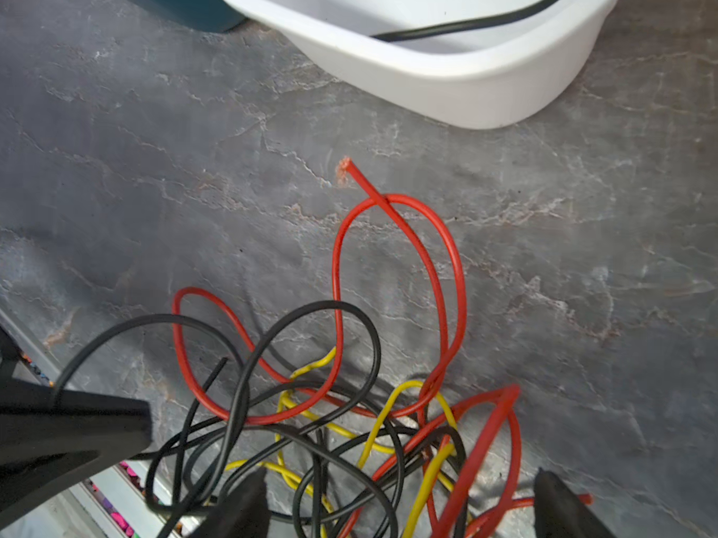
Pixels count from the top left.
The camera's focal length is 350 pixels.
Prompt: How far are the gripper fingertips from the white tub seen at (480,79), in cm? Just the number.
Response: 10.8

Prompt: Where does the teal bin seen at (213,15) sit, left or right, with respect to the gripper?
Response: left

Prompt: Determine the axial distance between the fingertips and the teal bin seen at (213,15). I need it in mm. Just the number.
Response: 169

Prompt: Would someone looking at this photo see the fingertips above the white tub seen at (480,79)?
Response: no

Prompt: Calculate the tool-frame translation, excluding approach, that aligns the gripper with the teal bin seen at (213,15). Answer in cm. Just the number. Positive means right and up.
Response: [-9.7, 12.5]

